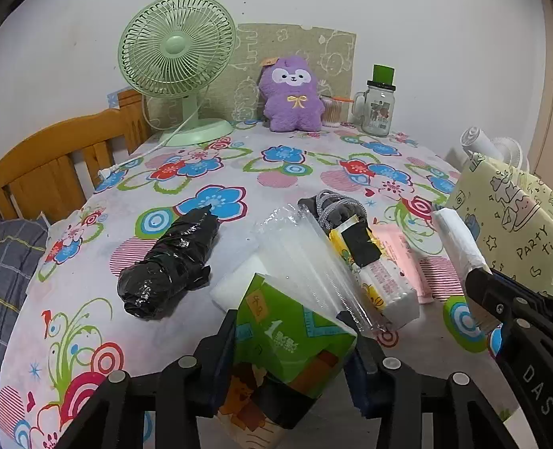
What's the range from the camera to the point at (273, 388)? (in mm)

Approximately 81 millimetres.

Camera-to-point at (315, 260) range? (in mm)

Approximately 156 millimetres.

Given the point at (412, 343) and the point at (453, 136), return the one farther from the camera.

The point at (453, 136).

